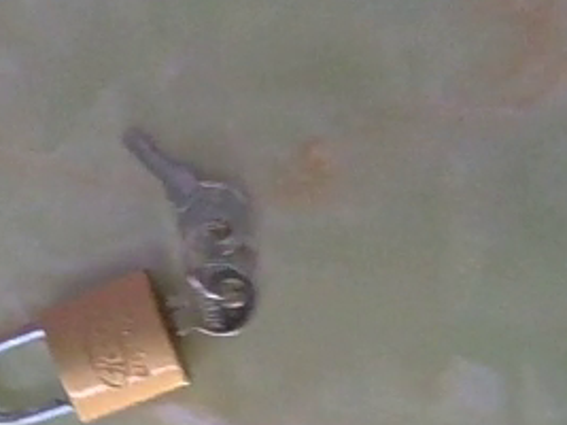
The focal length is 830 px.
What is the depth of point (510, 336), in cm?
16.6
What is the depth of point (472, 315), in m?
0.167
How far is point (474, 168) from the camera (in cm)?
16.4
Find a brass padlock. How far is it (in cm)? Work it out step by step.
Location: (109, 338)
Edges: (46, 313), (91, 419)
Apparent size = sqrt((91 - 46)^2 + (419 - 313)^2) = 115 px
Physical size: about 2.4 cm
Depth = focal length * physical size / apparent size = 830 * 2.4 / 115 = 17.3 cm
